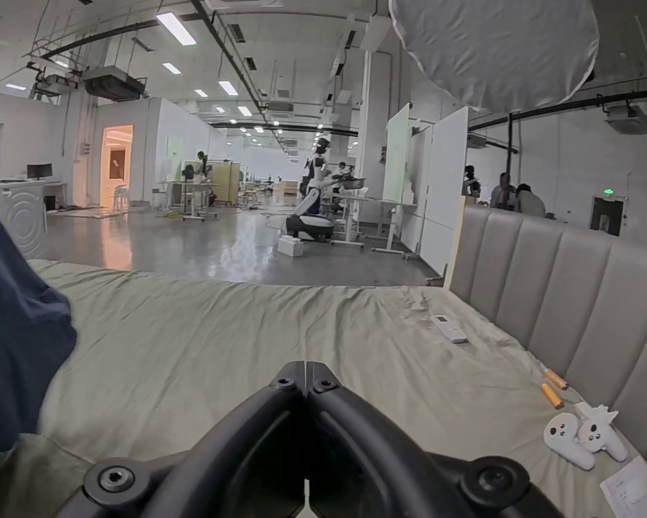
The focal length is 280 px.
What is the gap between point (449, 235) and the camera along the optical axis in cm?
259.2

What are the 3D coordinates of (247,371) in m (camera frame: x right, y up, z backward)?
(-0.148, -0.225, -0.507)

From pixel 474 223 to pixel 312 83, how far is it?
7.811 m

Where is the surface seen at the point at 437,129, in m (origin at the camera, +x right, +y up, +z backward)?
(1.397, 1.536, -2.916)

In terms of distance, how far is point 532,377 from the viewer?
497 mm

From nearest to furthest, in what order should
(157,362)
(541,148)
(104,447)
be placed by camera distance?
(104,447) → (157,362) → (541,148)

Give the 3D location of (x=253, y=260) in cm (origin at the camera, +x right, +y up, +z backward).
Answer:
(-77.8, -2.4, -298.7)

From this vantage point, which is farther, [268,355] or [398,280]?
[398,280]

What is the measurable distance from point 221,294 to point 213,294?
0.026 m

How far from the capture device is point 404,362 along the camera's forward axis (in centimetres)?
58.5

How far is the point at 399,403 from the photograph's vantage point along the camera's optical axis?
456 mm

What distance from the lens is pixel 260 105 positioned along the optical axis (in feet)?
22.489

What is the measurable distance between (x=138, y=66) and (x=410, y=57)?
6847 mm

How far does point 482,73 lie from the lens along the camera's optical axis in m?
0.821

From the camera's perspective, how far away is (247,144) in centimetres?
679.0

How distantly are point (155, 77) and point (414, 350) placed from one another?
8485 mm

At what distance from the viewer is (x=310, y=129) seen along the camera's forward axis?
6838mm

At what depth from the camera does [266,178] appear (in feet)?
22.828

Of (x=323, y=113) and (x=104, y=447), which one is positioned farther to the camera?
(x=323, y=113)

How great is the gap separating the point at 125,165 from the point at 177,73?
9.462ft

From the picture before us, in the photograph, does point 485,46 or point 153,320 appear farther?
point 485,46

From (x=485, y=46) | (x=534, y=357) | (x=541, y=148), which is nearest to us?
(x=534, y=357)

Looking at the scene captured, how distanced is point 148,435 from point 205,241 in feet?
11.906
